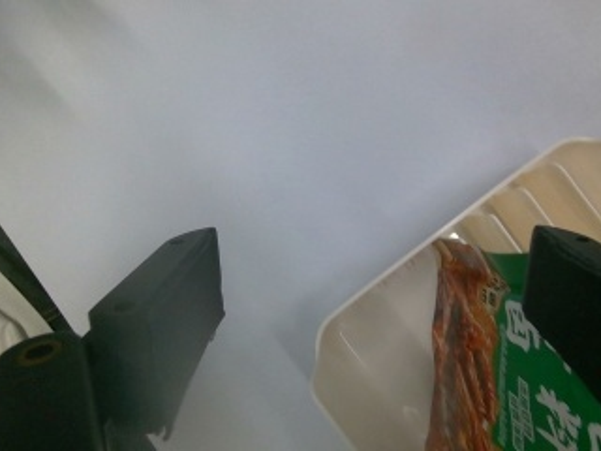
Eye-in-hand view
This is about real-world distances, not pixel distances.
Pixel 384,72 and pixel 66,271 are 12 inches apart.
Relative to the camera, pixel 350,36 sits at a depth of 12 inches.
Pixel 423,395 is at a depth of 12 inches.
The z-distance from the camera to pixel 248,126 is 13 inches.
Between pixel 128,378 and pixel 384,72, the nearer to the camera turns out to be pixel 128,378.
